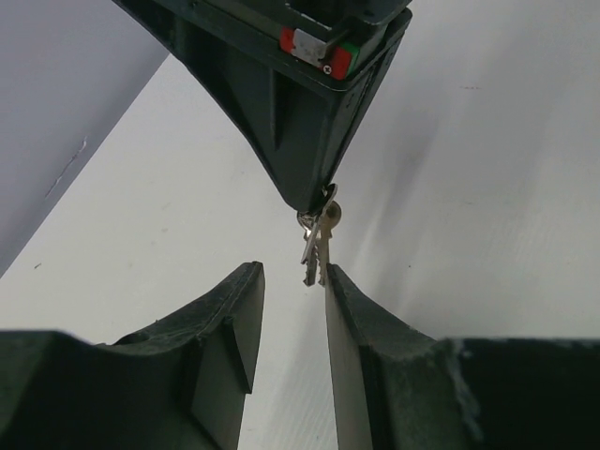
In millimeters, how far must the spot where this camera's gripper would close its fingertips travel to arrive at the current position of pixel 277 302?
101

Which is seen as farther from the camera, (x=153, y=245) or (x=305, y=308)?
(x=153, y=245)

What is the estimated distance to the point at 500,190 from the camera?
208 millimetres

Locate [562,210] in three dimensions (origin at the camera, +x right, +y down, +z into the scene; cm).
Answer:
(13.3, -0.9, 18.7)

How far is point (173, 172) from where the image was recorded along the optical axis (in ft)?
1.28

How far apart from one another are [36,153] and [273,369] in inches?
19.46

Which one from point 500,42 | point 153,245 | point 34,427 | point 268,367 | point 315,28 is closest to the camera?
point 34,427

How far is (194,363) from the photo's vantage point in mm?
61

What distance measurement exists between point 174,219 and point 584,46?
33.8 centimetres

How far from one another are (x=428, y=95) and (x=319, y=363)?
20.4 cm

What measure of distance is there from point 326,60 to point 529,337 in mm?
153

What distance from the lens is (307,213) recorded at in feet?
0.55

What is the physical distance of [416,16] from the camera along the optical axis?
0.32m

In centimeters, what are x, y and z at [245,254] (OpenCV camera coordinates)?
(-4.5, 2.0, 28.0)

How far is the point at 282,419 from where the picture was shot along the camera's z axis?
0.20 metres

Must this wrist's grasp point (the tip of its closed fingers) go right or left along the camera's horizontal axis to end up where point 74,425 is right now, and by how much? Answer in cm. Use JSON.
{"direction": "left", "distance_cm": 1.8}

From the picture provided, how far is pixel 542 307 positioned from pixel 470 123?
0.416ft

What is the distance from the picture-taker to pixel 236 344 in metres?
0.09

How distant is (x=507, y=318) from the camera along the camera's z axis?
0.575ft

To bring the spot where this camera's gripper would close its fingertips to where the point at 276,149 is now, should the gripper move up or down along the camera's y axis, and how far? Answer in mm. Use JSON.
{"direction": "up", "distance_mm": 48}

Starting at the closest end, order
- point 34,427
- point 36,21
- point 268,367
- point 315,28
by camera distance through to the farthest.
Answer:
1. point 34,427
2. point 315,28
3. point 268,367
4. point 36,21

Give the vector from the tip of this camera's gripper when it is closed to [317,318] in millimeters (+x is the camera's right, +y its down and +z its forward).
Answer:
(13, 39, 75)

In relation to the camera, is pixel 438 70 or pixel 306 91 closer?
pixel 306 91

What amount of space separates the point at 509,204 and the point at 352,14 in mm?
157

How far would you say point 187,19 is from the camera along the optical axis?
4.36 inches

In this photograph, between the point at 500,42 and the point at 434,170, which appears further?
the point at 500,42

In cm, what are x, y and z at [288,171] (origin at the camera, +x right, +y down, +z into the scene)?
(-0.6, -2.4, 15.2)
